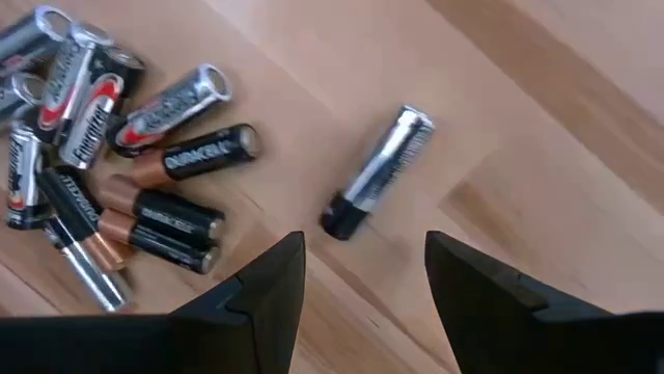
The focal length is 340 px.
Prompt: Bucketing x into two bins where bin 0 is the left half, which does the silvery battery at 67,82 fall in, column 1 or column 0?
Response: column 0

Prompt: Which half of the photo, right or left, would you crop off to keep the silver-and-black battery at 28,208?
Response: right

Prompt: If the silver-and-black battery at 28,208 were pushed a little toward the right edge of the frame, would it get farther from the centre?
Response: no

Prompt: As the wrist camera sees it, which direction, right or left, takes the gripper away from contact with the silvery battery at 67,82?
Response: right

